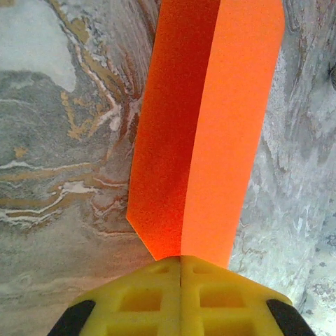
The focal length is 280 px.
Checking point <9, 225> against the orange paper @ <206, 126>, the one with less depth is point <9, 225>.
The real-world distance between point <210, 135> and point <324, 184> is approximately 39 cm.
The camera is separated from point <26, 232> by 7 cm.
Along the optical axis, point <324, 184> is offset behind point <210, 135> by 31 cm.
